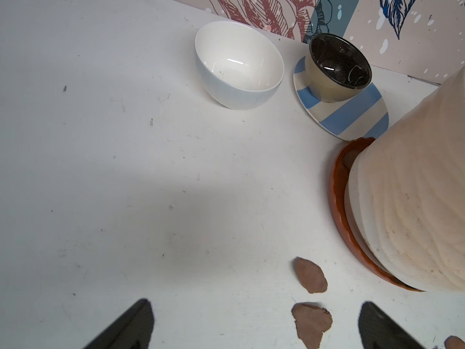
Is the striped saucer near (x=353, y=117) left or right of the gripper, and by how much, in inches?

7 in right

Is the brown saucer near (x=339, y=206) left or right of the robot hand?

right

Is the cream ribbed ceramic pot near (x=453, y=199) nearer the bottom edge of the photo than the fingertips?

no

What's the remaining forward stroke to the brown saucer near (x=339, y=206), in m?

0.19 m

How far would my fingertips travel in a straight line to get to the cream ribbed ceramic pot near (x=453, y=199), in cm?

18 cm

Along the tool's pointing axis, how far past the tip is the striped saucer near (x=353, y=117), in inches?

13 in

